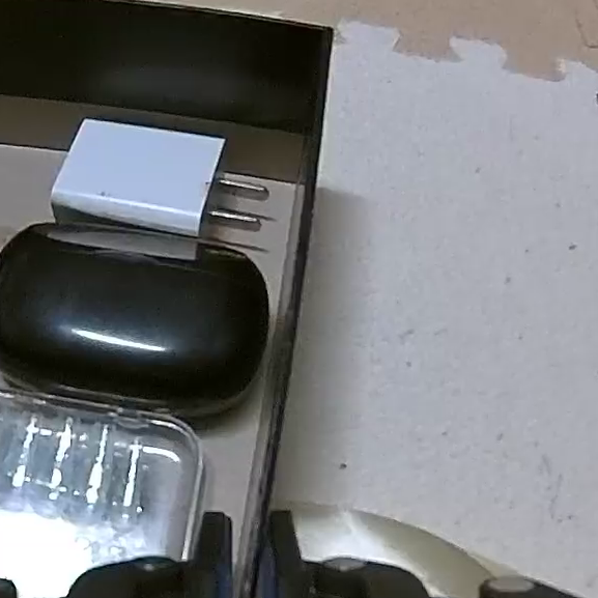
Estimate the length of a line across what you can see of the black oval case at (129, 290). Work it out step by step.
Physical size ≈ 4.9 cm
Edges: (110, 400), (140, 230)
Size in the image = sqrt((140 - 110)^2 + (400 - 230)^2) = 173 px
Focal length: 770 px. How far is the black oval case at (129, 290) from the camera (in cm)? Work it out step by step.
Distance from the camera = focal length * physical size / size in the image = 770 * 4.9 / 173 = 21.8 cm
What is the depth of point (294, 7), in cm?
30.7
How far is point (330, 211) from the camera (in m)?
0.258
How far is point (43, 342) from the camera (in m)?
0.200
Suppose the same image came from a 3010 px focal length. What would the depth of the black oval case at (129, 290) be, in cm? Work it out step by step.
Distance from the camera = focal length * physical size / size in the image = 3010 * 4.9 / 173 = 85.3 cm
